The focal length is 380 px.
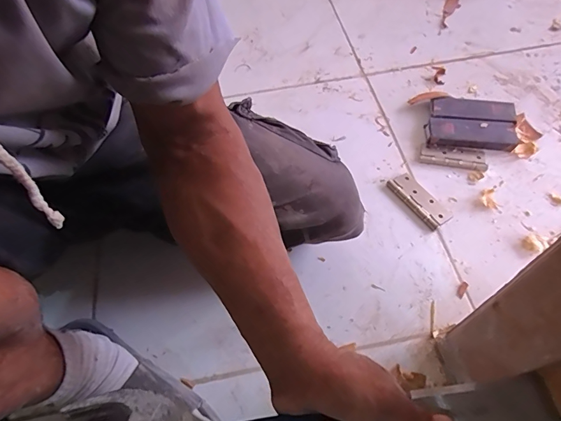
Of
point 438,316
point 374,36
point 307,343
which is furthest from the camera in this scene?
point 374,36

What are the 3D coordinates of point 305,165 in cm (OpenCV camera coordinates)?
(3.0, -5.3, 45.6)

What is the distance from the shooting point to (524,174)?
2.024 ft

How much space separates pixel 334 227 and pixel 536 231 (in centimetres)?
32.1

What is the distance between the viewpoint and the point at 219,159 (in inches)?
12.46

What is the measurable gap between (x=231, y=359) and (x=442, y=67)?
66.8 cm

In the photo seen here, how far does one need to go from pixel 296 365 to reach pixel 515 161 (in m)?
0.546

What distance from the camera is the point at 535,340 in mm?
295

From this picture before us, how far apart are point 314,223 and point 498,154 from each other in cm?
38.7

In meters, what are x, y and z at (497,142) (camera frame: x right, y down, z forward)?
(0.362, -0.113, 0.642)

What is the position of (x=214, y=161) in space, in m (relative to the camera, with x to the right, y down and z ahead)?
(-0.054, -0.040, 0.315)

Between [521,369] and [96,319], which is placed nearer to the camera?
[521,369]

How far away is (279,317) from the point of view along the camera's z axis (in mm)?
287

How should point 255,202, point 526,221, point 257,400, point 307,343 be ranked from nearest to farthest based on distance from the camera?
point 307,343 → point 255,202 → point 257,400 → point 526,221

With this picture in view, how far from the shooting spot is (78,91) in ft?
0.881

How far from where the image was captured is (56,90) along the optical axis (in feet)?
0.802

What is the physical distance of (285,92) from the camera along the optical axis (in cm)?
75.1

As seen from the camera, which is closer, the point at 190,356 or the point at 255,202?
the point at 255,202

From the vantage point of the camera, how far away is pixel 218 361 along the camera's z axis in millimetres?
484

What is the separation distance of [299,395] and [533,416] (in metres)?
0.182

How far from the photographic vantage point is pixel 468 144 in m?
0.649

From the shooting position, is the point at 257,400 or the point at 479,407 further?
the point at 257,400

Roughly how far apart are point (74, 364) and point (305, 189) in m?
0.290
